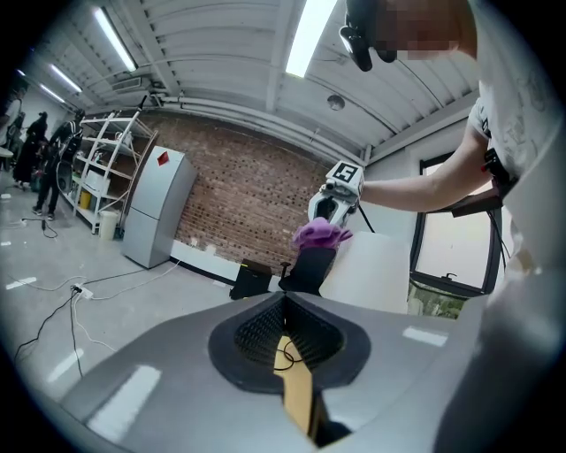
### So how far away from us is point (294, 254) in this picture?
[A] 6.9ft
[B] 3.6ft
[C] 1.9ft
[A] 6.9ft

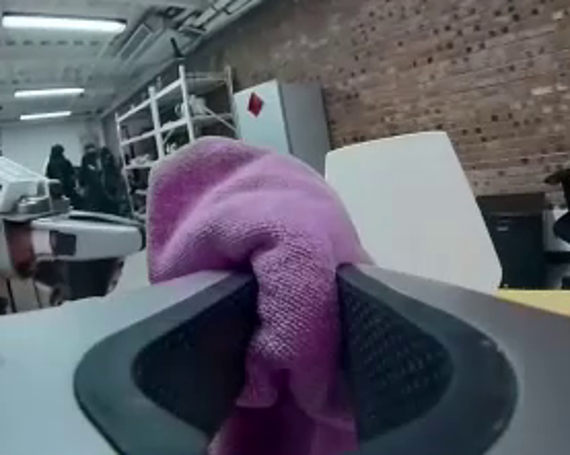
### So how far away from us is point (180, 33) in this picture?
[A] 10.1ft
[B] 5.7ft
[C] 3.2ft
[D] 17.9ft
[A] 10.1ft

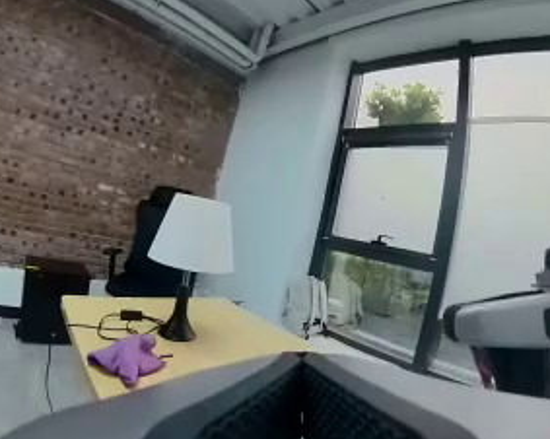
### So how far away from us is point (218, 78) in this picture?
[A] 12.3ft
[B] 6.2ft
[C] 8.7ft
[C] 8.7ft

